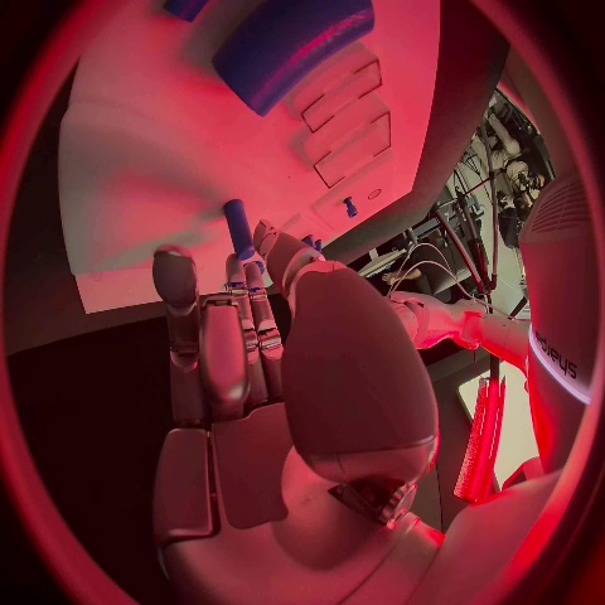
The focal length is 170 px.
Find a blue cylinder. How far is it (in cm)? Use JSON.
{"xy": [233, 211], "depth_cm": 11.8}
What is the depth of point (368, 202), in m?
0.233
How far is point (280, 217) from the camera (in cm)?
18.8
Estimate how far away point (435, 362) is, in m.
2.480
